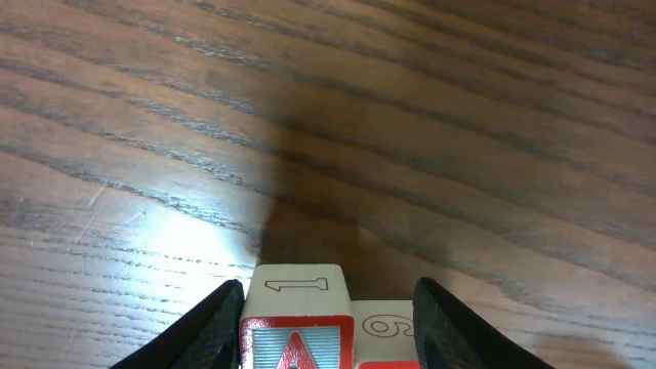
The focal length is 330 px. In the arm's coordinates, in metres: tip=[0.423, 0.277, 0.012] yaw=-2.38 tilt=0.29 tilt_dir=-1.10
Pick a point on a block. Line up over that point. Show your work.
Block: pixel (297, 317)
Spot straight below the gripper: (324, 305)
Offset right in the picture ≈ -0.008 m
Offset up in the picture ≈ 0.001 m
Picture right, in the arm's axes = (cos(yaw), sin(yaw)) = (cos(-2.38), sin(-2.38)) = (-0.724, -0.690)
Picture up, in the arm's axes = (-sin(yaw), cos(yaw)) = (0.690, -0.724)
Move = offset right × picture right + offset up × picture up = -0.008 × (-0.724, -0.690) + 0.001 × (0.690, -0.724) = (0.006, 0.005) m
New position = tip + move = (0.423, 0.277) + (0.006, 0.005) = (0.429, 0.282) m
Length of the move = √(0.006² + 0.005²) = 0.008 m
Already lined up (within 0.02 m)? 0.008 < 0.02, so yes
